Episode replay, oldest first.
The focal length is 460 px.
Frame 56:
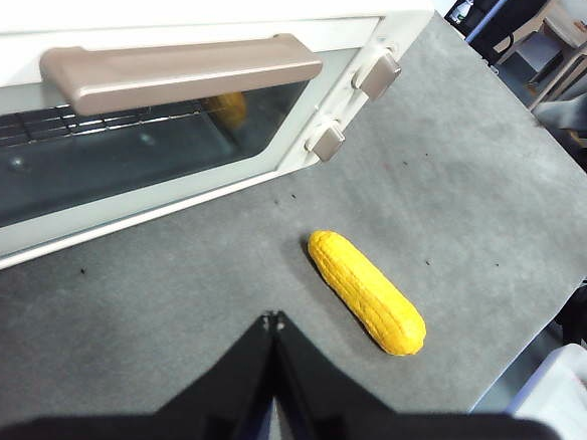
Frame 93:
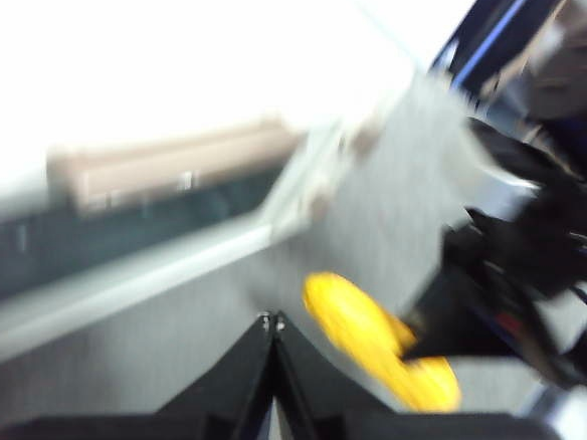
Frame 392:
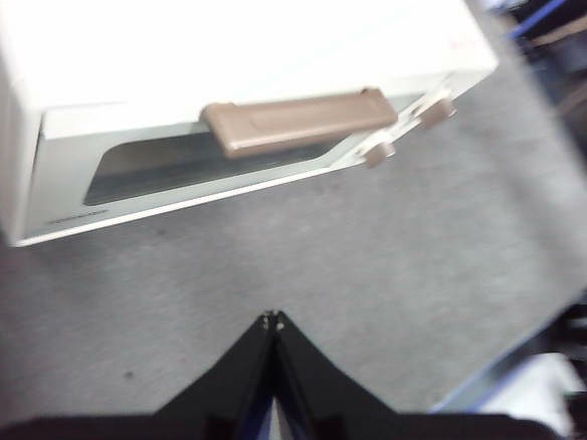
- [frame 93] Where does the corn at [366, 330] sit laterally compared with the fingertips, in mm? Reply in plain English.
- The left/right gap between the gripper fingers and the corn at [366, 330] measures 57 millimeters to the right.
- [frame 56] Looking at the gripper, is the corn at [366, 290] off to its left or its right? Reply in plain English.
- Relative to the end effector, the corn at [366, 290] falls on the right.
